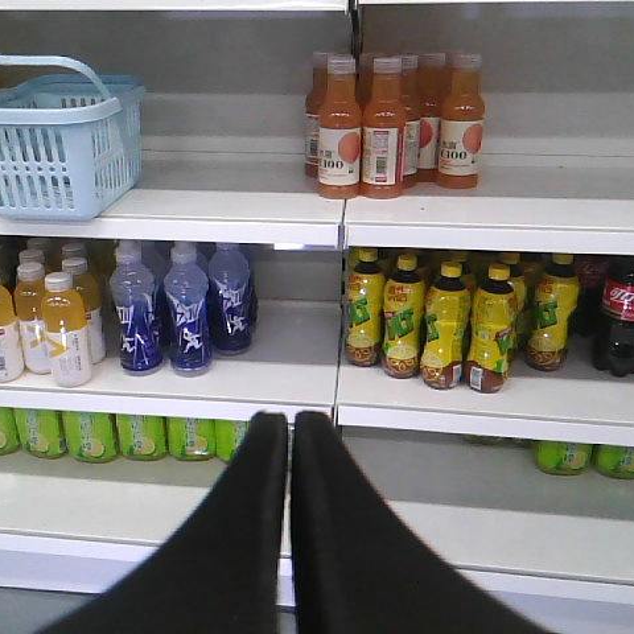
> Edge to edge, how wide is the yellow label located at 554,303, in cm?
Approximately 5.7 centimeters.
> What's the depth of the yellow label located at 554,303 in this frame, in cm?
Approximately 103.6 centimeters.
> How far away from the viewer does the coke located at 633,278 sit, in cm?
Approximately 101.8 centimeters.
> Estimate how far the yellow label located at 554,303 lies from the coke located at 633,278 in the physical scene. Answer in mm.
Approximately 123 millimeters.
